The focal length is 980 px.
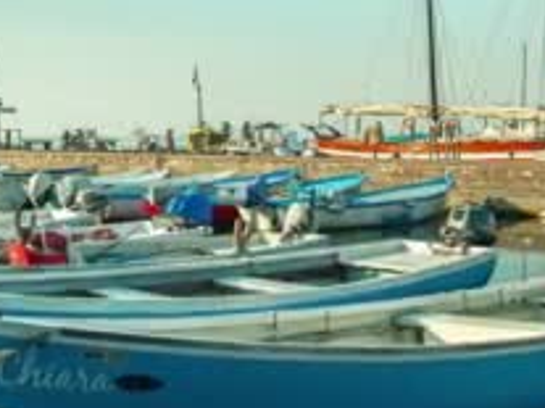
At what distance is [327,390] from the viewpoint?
722 centimetres

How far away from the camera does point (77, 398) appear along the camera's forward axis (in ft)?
22.0

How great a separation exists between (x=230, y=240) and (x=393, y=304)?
15.5 feet

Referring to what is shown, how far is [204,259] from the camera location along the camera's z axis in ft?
37.3

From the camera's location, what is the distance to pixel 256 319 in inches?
313

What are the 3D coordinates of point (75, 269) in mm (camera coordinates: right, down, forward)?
(-2101, 703, 10201)

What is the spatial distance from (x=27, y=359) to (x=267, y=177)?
2322 centimetres

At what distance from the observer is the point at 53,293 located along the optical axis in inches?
381

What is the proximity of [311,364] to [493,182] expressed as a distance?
84.0ft

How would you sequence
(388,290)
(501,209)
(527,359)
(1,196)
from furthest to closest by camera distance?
(501,209) → (1,196) → (388,290) → (527,359)

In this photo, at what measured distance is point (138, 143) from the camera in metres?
50.9

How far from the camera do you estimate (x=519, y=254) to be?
74.8 ft

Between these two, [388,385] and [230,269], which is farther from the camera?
[230,269]

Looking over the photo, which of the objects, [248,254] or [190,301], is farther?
[248,254]

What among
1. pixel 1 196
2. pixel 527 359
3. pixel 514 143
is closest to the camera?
pixel 527 359

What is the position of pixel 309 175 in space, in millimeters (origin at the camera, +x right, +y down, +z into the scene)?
(1274, -1050, 35843)

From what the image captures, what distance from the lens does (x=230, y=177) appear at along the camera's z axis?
100 feet

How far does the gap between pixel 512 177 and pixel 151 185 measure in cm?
1153

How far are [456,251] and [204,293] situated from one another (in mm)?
3571

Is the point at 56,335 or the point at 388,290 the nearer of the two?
the point at 56,335

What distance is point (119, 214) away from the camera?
66.0 ft

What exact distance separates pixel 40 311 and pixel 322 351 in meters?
2.29

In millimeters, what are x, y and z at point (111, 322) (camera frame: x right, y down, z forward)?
(-1226, 904, 7345)
